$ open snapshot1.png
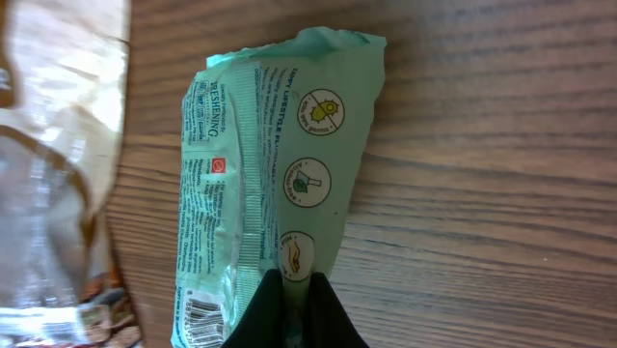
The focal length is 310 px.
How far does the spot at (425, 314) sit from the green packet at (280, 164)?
About 12 centimetres
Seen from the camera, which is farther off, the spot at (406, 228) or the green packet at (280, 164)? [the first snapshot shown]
The spot at (406, 228)
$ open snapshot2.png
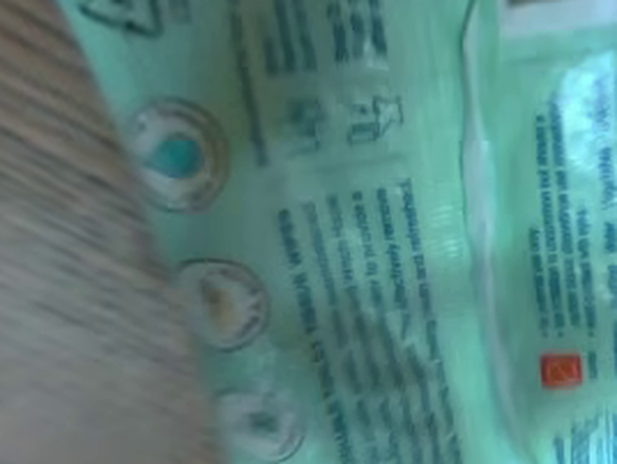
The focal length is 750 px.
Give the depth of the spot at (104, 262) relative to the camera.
About 12 centimetres
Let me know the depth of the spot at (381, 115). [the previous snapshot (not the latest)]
About 13 centimetres
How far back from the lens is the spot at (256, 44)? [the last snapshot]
About 8 centimetres
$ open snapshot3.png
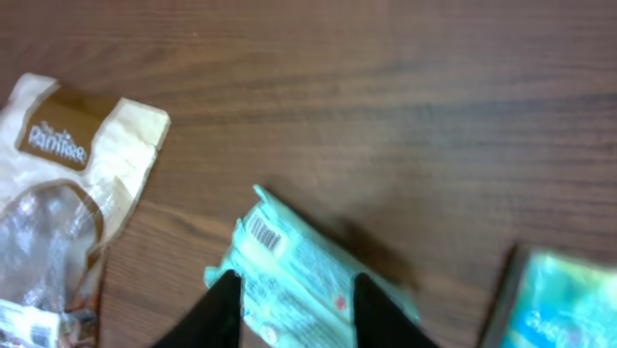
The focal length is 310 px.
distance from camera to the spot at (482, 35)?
About 18 centimetres
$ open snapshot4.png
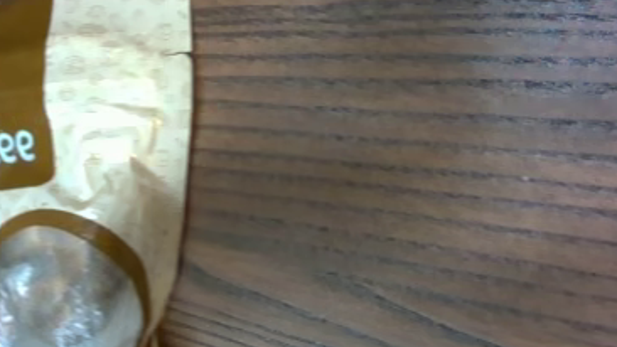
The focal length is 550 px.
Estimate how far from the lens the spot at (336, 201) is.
About 17 centimetres
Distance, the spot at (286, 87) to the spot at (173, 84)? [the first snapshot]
About 8 centimetres
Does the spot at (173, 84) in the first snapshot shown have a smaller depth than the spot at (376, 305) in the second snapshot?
No
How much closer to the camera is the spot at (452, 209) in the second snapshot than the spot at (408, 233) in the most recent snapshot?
7 centimetres
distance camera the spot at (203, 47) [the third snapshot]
About 23 centimetres
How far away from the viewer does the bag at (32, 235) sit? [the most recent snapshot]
About 15 centimetres
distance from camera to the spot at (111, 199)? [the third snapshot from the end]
About 11 centimetres
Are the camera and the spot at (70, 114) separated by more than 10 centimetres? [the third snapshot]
Yes
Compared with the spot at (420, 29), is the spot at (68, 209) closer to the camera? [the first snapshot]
No
